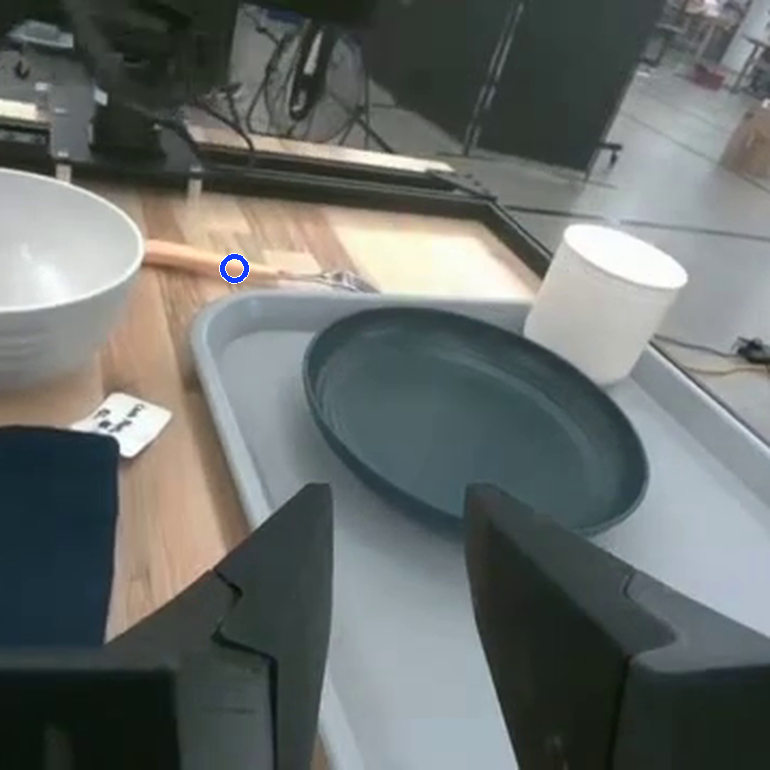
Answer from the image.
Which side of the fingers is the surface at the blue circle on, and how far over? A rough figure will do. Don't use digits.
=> eighty-one millimetres left
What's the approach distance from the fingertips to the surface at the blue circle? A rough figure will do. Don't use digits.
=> four hundred two millimetres
